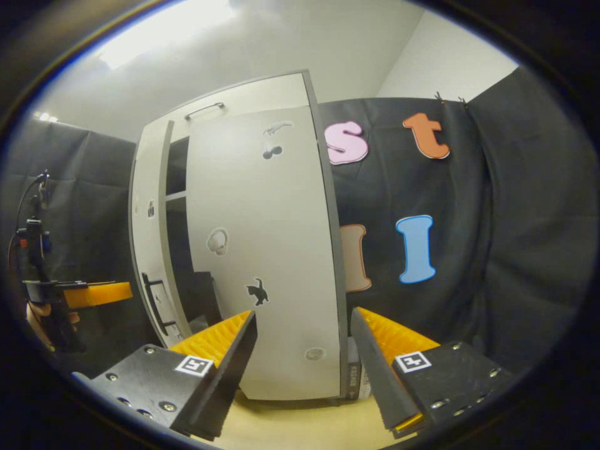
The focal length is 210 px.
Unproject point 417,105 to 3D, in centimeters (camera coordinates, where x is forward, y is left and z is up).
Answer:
(68.4, -56.6, 66.1)

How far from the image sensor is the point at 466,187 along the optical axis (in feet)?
1.953

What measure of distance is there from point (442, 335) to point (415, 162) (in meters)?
0.894

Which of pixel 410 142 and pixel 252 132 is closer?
pixel 252 132

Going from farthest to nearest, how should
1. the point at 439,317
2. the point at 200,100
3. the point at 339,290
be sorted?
the point at 439,317
the point at 200,100
the point at 339,290

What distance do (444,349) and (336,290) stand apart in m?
0.281

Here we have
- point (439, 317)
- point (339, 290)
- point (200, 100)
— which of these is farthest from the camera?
point (439, 317)

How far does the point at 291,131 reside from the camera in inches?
13.90

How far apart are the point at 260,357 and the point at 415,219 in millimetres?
710

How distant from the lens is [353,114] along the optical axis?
0.757 metres

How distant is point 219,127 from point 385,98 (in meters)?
0.826

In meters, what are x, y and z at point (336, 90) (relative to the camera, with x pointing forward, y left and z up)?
(1.825, -0.419, 1.781)

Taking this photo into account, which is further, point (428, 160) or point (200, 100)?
point (428, 160)

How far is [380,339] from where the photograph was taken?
0.094 metres

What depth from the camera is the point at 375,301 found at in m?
0.708

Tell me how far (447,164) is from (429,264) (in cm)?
47.0

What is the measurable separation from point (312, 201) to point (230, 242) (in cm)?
17.6

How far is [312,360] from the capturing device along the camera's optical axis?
333 millimetres

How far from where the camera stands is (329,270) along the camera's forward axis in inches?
13.28

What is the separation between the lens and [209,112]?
0.397m

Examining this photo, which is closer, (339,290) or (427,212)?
(339,290)

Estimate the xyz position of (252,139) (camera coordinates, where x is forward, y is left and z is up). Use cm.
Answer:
(36.6, 9.7, 19.7)

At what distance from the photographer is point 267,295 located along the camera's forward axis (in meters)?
0.352
